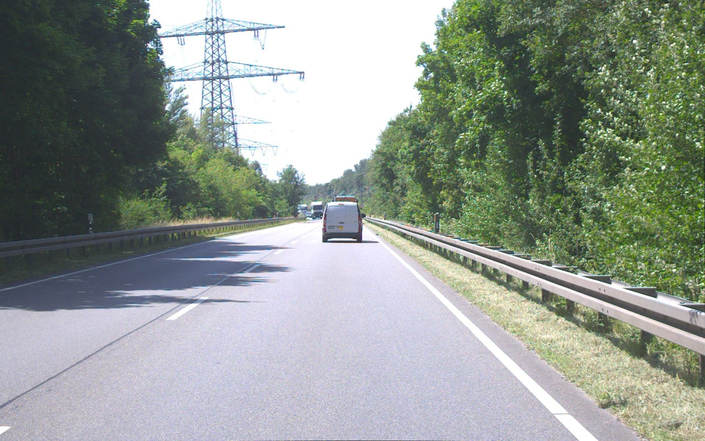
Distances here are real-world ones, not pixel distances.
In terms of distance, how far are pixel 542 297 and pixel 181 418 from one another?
9876mm

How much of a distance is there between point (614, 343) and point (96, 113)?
98.6ft

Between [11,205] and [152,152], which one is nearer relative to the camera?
[11,205]

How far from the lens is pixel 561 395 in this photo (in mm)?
10199

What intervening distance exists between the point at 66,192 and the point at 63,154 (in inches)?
53.4

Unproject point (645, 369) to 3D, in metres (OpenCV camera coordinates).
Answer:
(2.53, 1.31, 10.80)

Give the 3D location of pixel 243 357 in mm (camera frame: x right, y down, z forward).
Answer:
(-1072, 1408, 12627)

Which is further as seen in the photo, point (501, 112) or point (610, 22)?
point (501, 112)

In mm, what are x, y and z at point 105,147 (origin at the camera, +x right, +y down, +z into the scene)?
(-8750, -2438, 44981)

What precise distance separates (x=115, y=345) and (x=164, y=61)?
1287 inches

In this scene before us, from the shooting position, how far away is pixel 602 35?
25.4 m

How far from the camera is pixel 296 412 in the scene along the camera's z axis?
922cm

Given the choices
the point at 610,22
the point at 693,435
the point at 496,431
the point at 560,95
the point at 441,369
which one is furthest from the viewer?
the point at 560,95

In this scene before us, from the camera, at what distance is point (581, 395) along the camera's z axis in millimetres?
10106

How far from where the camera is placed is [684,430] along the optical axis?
819cm

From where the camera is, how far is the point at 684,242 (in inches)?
643

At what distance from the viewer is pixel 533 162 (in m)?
40.7

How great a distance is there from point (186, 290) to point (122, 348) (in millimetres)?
8862

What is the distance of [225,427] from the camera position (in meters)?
8.72

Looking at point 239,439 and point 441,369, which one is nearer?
point 239,439

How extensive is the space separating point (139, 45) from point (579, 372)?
37.0 metres

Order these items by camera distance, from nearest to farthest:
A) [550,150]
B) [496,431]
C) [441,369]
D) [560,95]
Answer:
[496,431]
[441,369]
[560,95]
[550,150]

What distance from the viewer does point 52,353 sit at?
41.8 ft
